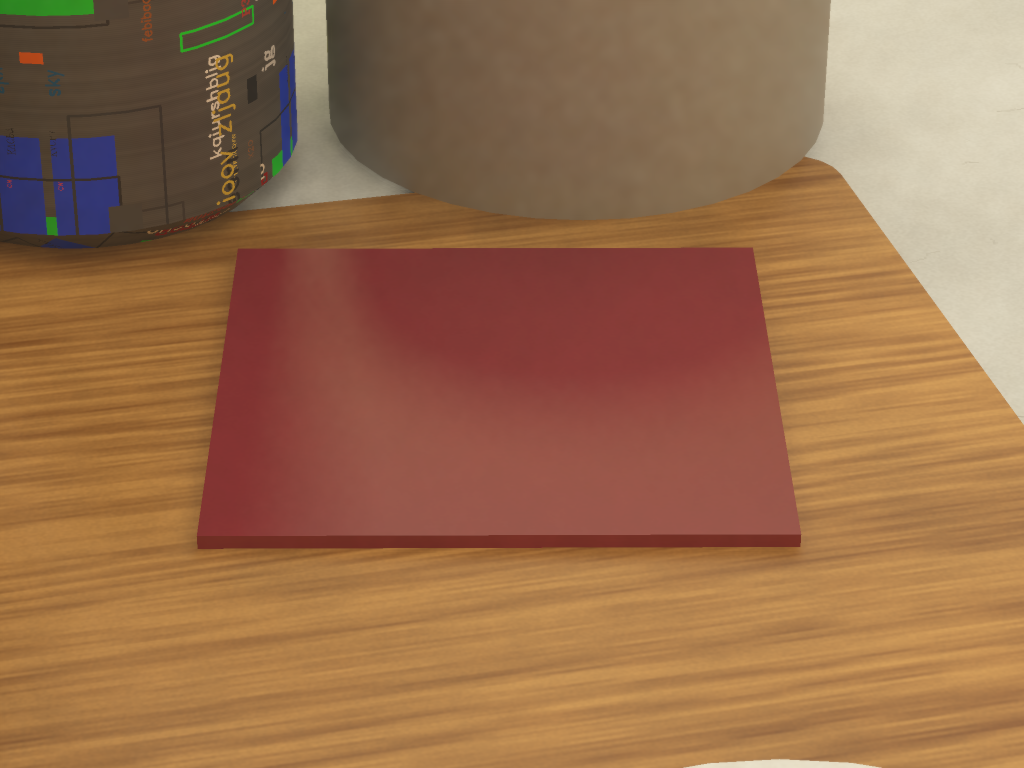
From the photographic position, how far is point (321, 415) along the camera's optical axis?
0.500 meters

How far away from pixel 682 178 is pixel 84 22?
117 millimetres

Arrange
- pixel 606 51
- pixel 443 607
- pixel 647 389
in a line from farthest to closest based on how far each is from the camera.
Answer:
pixel 606 51
pixel 647 389
pixel 443 607

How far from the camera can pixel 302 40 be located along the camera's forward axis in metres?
0.638

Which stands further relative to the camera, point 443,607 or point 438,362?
point 438,362

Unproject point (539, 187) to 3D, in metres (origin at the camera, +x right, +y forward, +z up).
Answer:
(0.005, 0.563, 0.037)

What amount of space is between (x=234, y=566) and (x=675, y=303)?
108 mm

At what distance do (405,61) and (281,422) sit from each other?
0.312ft

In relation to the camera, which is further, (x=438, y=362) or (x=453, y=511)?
(x=438, y=362)

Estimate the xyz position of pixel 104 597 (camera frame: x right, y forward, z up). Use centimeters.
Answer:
(-6.3, 45.9, -3.3)

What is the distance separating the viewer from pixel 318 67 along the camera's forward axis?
24.65 inches

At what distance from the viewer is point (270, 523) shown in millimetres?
472

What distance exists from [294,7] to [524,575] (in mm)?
225

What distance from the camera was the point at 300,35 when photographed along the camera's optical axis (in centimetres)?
64.0

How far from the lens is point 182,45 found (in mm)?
536

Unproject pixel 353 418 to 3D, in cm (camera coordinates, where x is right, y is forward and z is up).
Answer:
(-2.7, 49.9, -0.6)

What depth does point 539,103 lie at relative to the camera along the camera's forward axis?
0.554 meters

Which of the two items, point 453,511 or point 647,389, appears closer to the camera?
point 453,511

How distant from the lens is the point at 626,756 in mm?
425

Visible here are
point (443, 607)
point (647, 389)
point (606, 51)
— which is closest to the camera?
point (443, 607)

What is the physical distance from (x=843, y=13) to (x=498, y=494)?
21.1 centimetres

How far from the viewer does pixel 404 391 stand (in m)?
0.507

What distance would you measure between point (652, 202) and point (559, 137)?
2.3 centimetres
